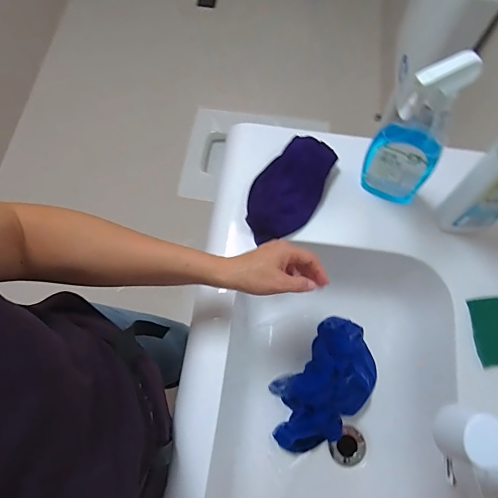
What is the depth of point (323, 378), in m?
0.605
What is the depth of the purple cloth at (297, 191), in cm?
60.4
